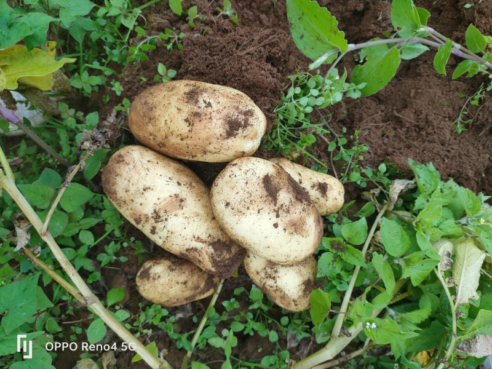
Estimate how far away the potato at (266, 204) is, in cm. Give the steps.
Endpoints: (222, 170), (311, 255)
Real size ≈ 10.4 cm
Size in pixels = √((311 - 222)² + (255 - 170)²) = 123 px
Focal length ≈ 340 px
Depth = focal length × real size / size in pixels = 340 × 10.4 / 123 = 28.7 cm
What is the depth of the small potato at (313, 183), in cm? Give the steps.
Endpoints: (281, 157), (333, 213)
Real size ≈ 7.4 cm
Size in pixels = √((333 - 281)² + (213 - 157)²) = 76 px
Depth = focal length × real size / size in pixels = 340 × 7.4 / 76 = 33.1 cm
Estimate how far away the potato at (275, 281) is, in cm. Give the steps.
Endpoints: (244, 266), (316, 266)
Real size ≈ 6.9 cm
Size in pixels = 316 - 244 = 72 px
Depth = focal length × real size / size in pixels = 340 × 6.9 / 72 = 32.6 cm
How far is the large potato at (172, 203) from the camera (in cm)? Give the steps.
Endpoints: (111, 155), (240, 263)
Real size ≈ 15.2 cm
Size in pixels = √((240 - 111)² + (263 - 155)²) = 168 px
Depth = focal length × real size / size in pixels = 340 × 15.2 / 168 = 30.8 cm
